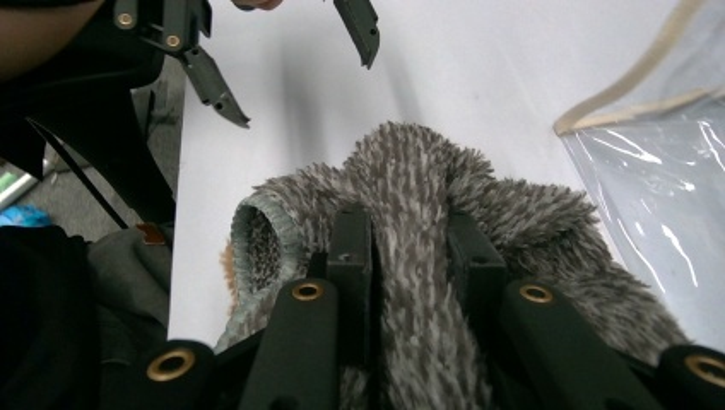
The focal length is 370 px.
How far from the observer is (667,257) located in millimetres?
229

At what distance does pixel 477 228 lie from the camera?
3.39 inches

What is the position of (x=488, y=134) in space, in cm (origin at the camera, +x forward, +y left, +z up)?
(29.1, -9.8, 5.6)

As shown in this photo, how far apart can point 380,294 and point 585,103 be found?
0.778ft

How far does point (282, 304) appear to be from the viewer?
0.214 ft

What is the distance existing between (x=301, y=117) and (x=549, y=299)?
0.28m

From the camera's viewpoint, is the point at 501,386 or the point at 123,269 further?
the point at 123,269

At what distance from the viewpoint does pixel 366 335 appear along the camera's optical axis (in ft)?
0.24

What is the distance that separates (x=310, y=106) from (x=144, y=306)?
23.5cm

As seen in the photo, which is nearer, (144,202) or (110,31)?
(110,31)

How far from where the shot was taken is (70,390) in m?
0.25

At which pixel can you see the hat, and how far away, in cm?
(428, 212), 8.9 cm

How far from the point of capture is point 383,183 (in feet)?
0.32

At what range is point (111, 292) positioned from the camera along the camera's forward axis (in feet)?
1.12

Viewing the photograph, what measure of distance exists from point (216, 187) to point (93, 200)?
113.8 centimetres

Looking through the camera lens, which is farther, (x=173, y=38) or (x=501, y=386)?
(x=173, y=38)

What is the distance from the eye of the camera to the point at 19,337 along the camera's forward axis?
26.2cm

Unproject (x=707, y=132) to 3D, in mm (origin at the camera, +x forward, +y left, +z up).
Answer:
(269, -251, 53)
